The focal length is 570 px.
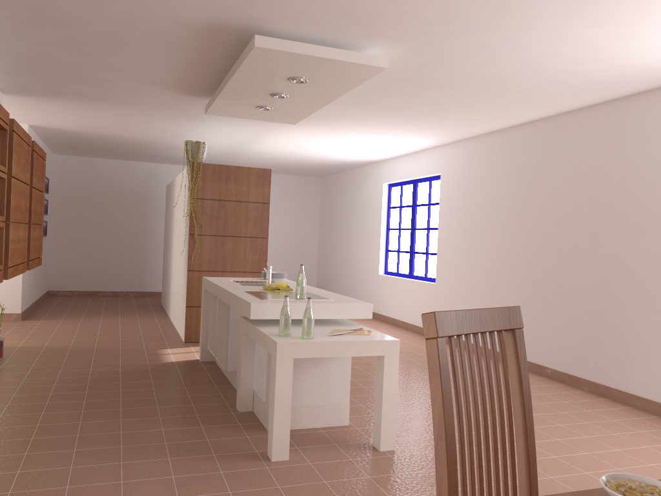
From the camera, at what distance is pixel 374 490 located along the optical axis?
2781 millimetres

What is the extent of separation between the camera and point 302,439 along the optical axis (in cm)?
344

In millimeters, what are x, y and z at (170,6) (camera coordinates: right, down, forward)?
(-916, -1381, 3270)

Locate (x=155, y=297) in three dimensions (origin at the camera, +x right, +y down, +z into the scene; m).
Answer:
(-3.26, 0.92, 10.67)

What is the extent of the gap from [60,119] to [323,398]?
16.8ft

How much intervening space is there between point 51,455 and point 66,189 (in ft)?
26.6

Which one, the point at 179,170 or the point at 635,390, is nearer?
the point at 635,390

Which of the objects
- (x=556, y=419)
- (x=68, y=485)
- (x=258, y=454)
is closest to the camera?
(x=68, y=485)

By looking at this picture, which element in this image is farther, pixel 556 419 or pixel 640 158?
pixel 640 158

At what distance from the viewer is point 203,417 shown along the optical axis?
377 centimetres

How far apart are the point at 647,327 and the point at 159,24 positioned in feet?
13.6

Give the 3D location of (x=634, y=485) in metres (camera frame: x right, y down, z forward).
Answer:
(0.57, 0.45, 1.07)

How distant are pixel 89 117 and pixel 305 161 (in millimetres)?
3741

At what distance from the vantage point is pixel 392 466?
3.09 metres

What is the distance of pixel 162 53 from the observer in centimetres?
415

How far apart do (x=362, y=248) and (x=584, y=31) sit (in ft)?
21.4

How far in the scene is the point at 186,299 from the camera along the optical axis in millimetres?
6324

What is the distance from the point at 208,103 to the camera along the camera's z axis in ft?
17.4

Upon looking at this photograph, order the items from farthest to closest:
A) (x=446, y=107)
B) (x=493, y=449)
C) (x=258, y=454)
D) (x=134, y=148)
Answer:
(x=134, y=148)
(x=446, y=107)
(x=258, y=454)
(x=493, y=449)

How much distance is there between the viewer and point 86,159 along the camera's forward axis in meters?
10.3

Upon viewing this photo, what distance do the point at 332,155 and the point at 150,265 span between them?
14.0ft

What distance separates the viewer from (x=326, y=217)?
449 inches

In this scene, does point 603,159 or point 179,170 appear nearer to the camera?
point 603,159
